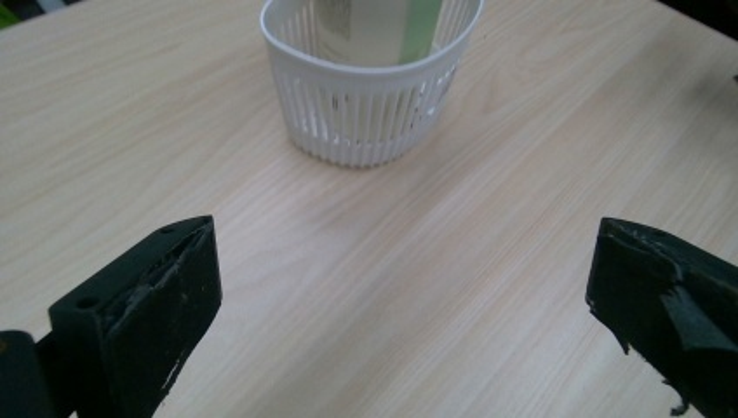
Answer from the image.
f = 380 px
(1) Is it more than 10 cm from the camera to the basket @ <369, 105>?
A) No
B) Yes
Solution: B) Yes
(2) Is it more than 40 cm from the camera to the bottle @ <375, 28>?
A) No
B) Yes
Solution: A) No
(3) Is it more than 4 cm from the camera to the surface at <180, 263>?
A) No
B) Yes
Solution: B) Yes
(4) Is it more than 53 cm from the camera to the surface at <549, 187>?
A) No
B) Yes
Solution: A) No
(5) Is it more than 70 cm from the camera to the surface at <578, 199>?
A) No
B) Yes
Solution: A) No
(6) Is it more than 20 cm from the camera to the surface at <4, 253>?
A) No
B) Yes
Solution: B) Yes
